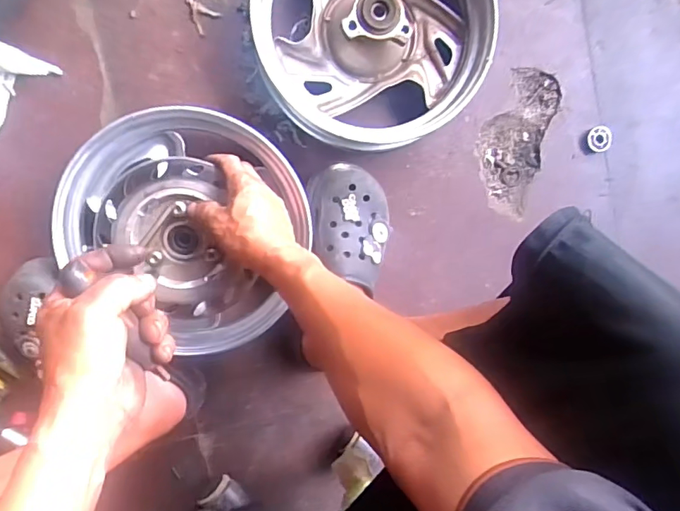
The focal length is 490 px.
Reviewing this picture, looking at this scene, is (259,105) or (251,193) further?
(259,105)

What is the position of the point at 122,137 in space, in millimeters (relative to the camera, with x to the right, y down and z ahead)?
(-224, -122, 514)

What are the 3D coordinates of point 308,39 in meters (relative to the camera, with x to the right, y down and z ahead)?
(-0.036, -0.248, 0.571)

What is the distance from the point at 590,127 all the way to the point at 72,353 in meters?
0.65

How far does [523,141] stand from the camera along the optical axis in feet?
2.15

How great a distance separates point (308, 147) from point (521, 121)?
29.0cm

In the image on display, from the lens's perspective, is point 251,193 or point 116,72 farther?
point 116,72

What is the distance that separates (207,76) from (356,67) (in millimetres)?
177

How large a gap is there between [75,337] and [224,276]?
0.695 ft

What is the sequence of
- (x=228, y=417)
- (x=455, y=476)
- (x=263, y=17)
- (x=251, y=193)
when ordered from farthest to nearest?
(x=228, y=417)
(x=263, y=17)
(x=251, y=193)
(x=455, y=476)

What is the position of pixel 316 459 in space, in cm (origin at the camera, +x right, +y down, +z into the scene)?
(-3.0, 26.5, 64.0)

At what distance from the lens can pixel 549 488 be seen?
21.8 centimetres

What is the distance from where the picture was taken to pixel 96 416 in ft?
1.00

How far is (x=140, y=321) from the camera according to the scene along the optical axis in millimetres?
358

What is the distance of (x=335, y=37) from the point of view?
1.913 ft

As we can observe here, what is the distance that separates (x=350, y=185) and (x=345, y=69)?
14.9 centimetres

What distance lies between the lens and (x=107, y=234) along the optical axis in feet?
1.61

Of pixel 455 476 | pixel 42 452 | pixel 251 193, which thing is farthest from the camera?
pixel 251 193

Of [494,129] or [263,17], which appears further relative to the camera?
[494,129]

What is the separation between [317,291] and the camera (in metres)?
0.38

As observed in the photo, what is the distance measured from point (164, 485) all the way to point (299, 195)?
39.4cm

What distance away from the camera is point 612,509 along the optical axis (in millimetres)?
205

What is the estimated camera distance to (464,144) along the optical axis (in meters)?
0.64
